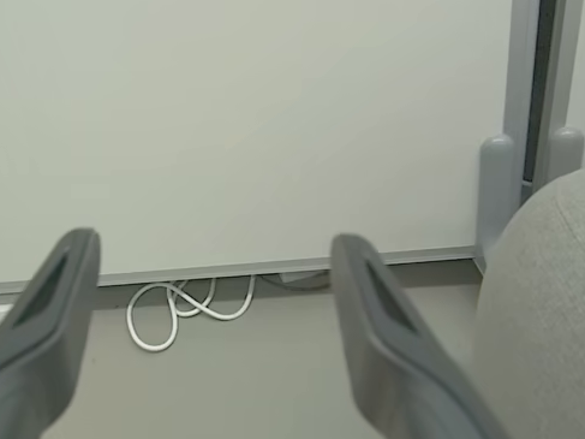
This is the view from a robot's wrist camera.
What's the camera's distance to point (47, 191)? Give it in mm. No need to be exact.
804
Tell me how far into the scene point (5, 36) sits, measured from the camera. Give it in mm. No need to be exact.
693
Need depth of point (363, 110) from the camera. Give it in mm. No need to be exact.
748
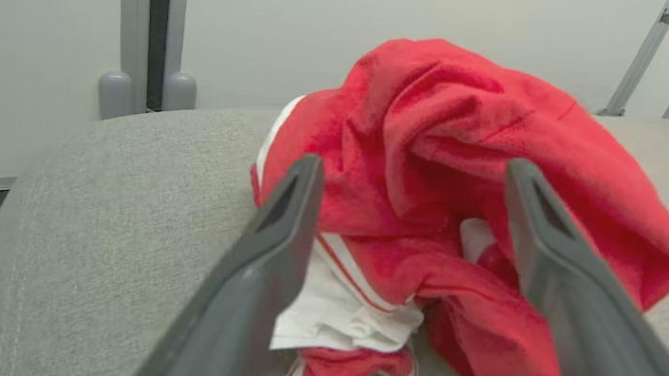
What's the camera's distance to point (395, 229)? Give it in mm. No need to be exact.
177
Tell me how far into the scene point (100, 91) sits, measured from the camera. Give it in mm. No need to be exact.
669
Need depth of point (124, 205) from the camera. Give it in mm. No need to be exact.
306
